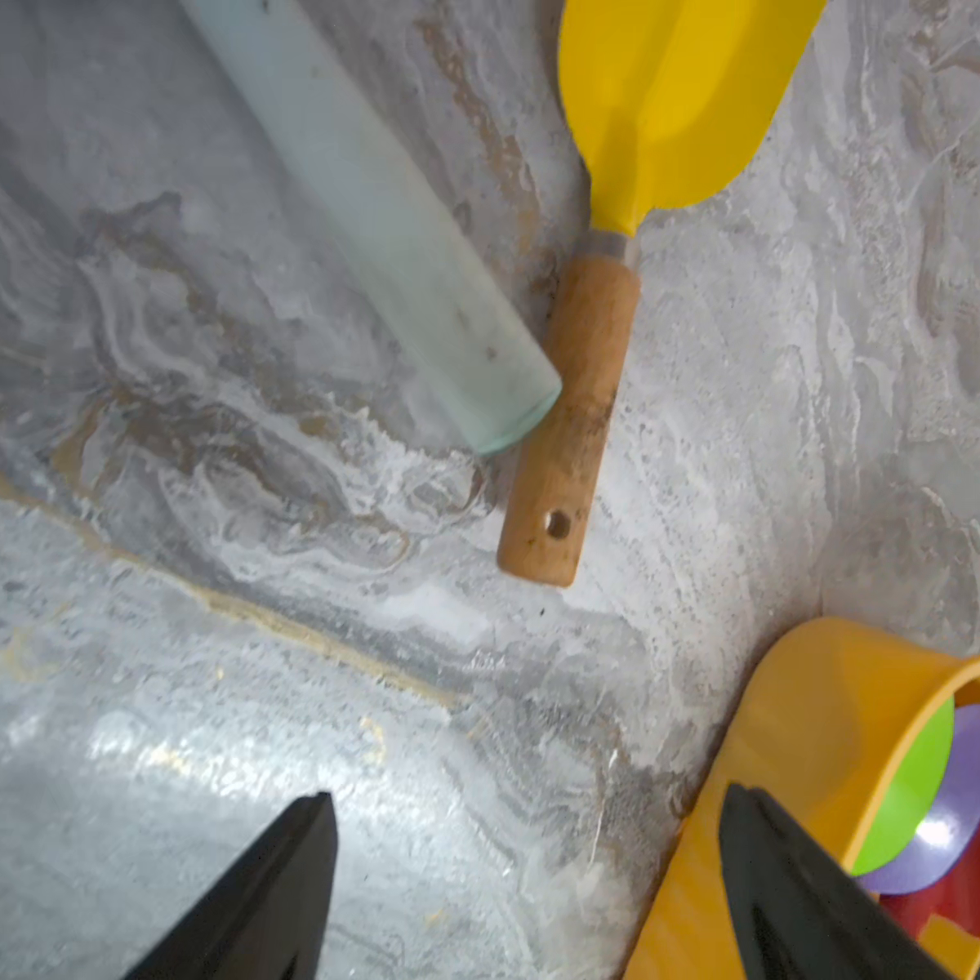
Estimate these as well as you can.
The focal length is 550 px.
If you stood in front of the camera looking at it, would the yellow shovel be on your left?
Yes.
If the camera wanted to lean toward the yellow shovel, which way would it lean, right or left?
Right.
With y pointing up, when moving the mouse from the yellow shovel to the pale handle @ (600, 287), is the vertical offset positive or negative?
Negative.
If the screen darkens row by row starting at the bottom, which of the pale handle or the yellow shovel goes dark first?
The pale handle.
